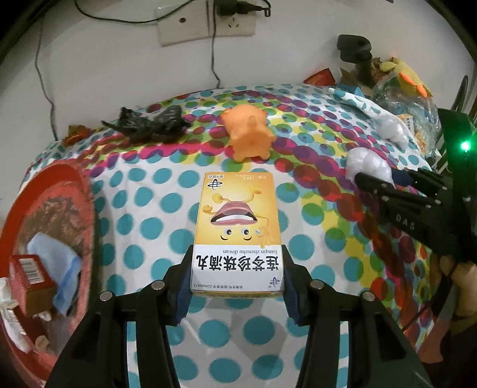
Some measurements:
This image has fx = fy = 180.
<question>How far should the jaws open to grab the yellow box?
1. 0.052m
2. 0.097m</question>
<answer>1. 0.052m</answer>
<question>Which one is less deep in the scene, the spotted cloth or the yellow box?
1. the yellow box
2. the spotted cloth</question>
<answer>1. the yellow box</answer>
